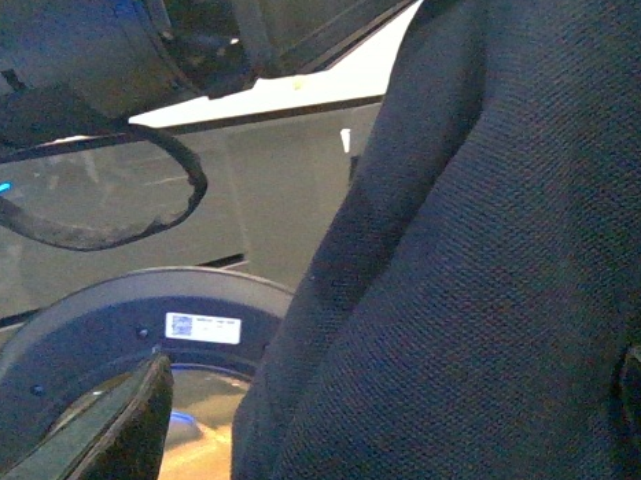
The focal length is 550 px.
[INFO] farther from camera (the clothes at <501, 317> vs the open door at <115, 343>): open door
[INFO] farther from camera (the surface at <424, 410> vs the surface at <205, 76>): surface at <205, 76>
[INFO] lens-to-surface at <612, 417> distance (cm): 9.2
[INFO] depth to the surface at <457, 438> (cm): 8.0
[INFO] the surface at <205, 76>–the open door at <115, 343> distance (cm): 47.8
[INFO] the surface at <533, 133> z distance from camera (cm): 8.3
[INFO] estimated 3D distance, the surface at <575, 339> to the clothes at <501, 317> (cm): 1.5
